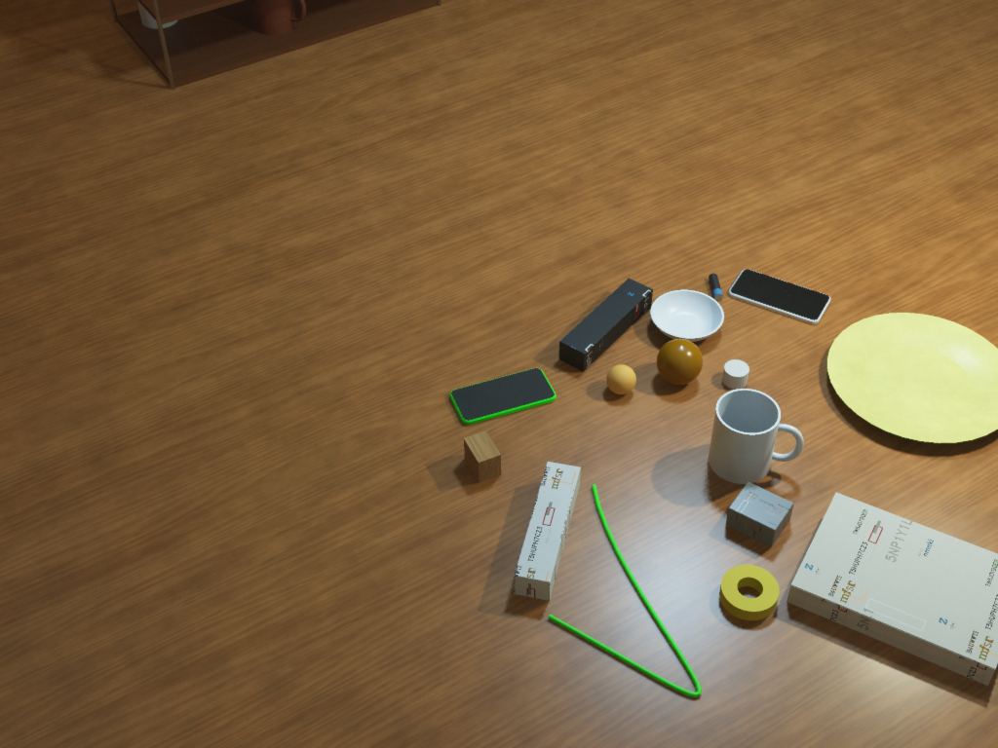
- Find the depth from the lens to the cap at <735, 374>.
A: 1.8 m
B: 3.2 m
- A
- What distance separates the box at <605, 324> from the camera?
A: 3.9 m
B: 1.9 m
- B
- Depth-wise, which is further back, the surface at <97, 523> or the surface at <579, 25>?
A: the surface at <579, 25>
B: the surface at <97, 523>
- A
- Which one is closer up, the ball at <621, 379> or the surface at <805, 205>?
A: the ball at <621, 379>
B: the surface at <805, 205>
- A
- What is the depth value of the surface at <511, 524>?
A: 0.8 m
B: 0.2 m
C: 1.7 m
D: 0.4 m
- C
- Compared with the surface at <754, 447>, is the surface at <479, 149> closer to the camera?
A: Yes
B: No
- B
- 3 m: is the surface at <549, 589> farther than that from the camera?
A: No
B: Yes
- A
